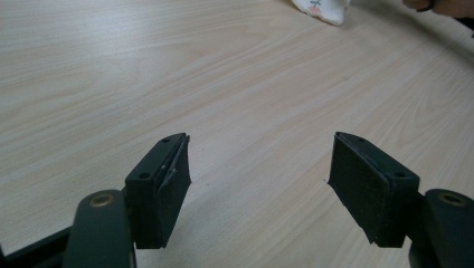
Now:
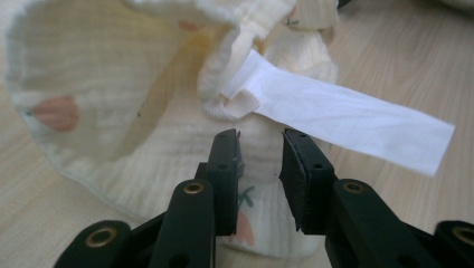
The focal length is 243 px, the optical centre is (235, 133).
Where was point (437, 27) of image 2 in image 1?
[468, 82]
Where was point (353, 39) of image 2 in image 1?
[399, 73]
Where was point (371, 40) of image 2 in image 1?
[413, 77]
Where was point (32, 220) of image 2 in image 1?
[198, 113]
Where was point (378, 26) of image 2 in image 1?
[419, 70]
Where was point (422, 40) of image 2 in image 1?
[453, 87]
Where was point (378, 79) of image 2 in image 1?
[415, 103]
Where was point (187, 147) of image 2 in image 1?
[285, 103]
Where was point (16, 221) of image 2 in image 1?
[190, 111]
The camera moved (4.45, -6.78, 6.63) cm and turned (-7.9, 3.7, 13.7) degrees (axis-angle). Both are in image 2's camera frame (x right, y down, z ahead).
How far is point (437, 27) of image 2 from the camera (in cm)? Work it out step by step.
Match in image 1: (468, 82)
Lens distortion: small
With the camera's turn undone = (468, 82) rotated by (7.9, -3.7, -13.7) degrees = (429, -3)
Shift in y = -3 - 27 = -30 px
Pixels from centre = -3 - 133 = -136 px
Depth = (focal length * move down - pixels from centre * move ahead) / shift = (243 * (-6.78) - (-136) * 6.63) / (-30) = (-1647.54 - (-901.68)) / (-30) = -745.86 / (-30) = 24.9 cm
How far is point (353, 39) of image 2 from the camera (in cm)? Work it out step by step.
Match in image 1: (399, 73)
Lens distortion: small
With the camera's turn undone = (399, 73) rotated by (7.9, -3.7, -13.7) degrees = (363, 3)
Shift in y = 3 - 39 = -36 px
Pixels from centre = 3 - 133 = -130 px
Depth = (focal length * move down - pixels from centre * move ahead) / shift = (243 * (-6.78) - (-130) * 6.63) / (-36) = (-1647.54 - (-861.9)) / (-36) = -785.64 / (-36) = 21.8 cm
